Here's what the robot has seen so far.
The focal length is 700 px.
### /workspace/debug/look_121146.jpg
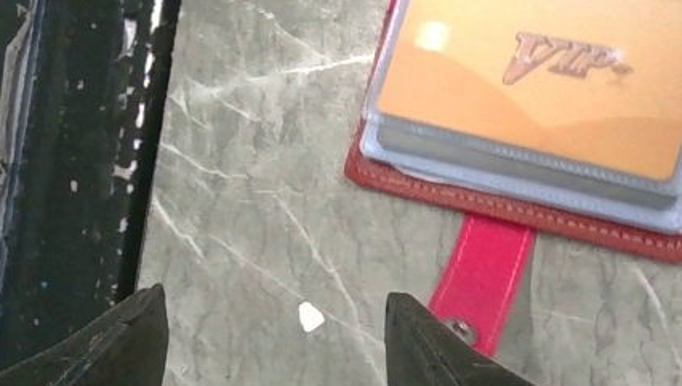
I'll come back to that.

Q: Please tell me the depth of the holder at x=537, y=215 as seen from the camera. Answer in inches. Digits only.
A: 8.3
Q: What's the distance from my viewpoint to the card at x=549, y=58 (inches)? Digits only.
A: 8.1
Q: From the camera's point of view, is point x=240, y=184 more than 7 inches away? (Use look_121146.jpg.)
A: yes
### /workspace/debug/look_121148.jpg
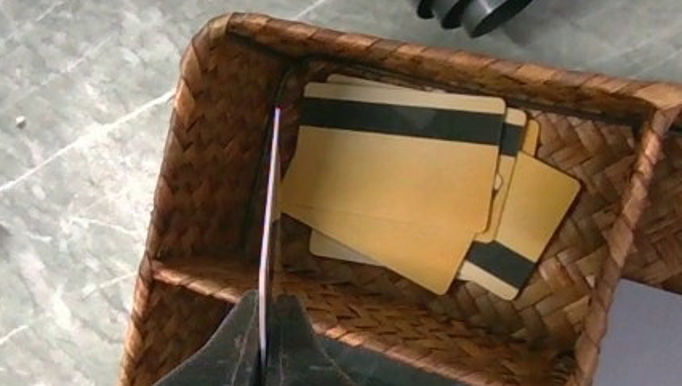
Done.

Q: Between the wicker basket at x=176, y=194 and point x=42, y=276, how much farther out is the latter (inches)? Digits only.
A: 4.3
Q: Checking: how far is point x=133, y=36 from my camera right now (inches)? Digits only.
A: 13.7
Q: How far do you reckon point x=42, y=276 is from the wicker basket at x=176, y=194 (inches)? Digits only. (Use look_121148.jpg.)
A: 6.1
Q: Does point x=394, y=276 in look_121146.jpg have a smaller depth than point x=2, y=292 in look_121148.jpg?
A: yes
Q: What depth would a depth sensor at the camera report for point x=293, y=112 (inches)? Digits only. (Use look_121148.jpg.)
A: 12.3
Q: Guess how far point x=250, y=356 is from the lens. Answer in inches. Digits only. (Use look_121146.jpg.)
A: 9.5
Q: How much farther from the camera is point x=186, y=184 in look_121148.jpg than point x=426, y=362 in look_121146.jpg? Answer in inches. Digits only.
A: 6.3
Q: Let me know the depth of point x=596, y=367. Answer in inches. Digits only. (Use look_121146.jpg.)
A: 8.0
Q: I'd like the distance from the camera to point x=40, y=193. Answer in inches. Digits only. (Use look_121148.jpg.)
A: 14.4
